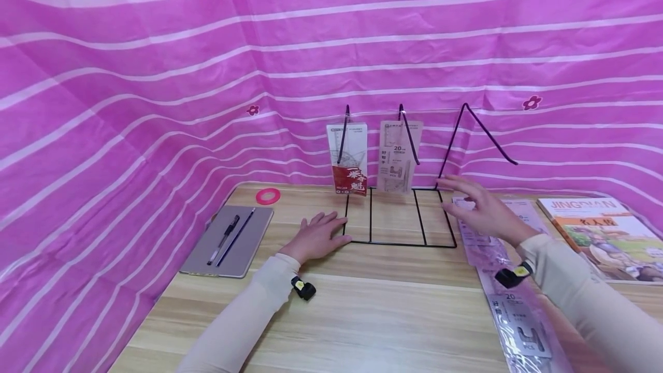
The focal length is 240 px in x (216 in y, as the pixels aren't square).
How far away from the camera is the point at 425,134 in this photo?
1.844 feet

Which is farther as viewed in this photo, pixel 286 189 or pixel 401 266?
pixel 286 189

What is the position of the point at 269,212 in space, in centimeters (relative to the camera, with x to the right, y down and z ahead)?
(-17.4, 7.6, 63.6)

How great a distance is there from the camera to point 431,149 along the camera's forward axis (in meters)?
0.604

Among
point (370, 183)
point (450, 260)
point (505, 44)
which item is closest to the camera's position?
point (505, 44)

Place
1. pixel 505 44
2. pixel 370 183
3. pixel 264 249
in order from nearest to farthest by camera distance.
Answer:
pixel 505 44 < pixel 264 249 < pixel 370 183

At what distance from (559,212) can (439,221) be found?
284 mm

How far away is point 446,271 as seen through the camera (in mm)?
490

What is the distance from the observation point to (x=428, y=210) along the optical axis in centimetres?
62.4

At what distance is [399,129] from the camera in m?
0.492

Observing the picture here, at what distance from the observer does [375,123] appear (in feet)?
1.759

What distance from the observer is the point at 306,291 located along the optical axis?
44.9cm

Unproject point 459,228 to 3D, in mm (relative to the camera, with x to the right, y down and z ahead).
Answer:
(295, 110, 572)

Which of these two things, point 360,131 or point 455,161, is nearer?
point 360,131

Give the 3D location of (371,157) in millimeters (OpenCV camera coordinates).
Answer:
(93, -83, 619)

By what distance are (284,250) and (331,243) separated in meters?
0.098

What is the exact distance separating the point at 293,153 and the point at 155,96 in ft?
1.042

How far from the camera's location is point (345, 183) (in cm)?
59.7

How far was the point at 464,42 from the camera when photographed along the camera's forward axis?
42.6 centimetres

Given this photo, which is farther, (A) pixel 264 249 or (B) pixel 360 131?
(A) pixel 264 249

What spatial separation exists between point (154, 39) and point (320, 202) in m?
0.483

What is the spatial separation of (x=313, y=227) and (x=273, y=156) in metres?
0.258

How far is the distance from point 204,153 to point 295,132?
0.229m
